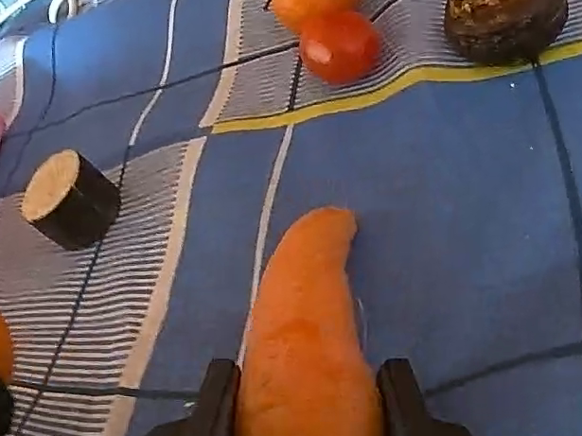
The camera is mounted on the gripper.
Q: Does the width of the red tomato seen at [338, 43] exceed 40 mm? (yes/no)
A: No
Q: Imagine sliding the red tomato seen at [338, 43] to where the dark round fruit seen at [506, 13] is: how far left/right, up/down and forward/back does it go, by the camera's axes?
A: Right 53 mm / up 3 mm / back 32 mm
